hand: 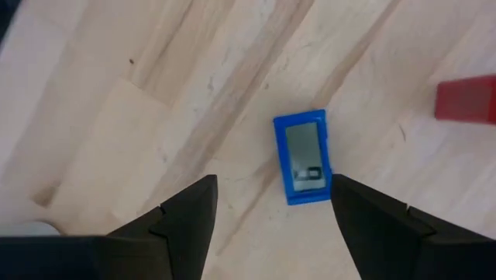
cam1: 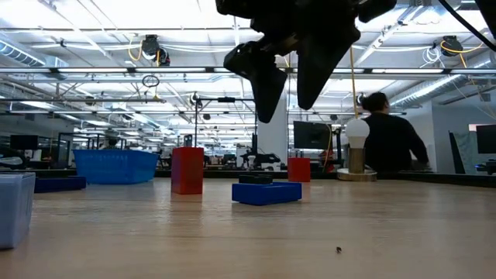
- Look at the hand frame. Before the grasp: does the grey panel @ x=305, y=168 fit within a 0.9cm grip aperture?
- No.
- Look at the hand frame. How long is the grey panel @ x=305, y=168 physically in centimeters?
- Roughly 4.5cm.
